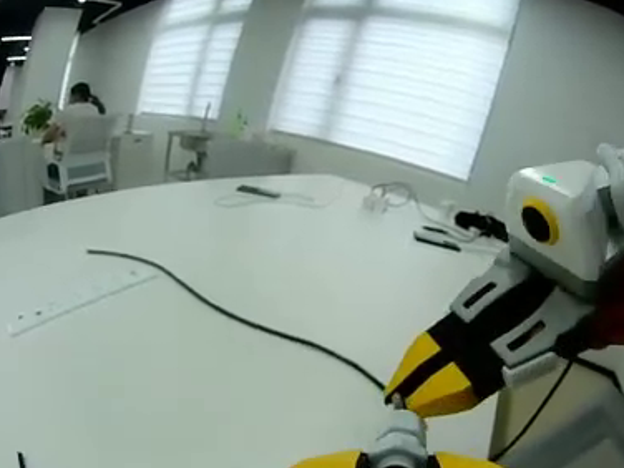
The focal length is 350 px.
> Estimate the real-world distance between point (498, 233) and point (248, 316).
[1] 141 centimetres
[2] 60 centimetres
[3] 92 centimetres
1
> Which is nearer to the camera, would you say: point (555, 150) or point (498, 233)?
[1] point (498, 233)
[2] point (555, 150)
1
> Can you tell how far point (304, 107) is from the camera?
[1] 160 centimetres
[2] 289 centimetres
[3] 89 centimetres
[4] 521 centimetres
2
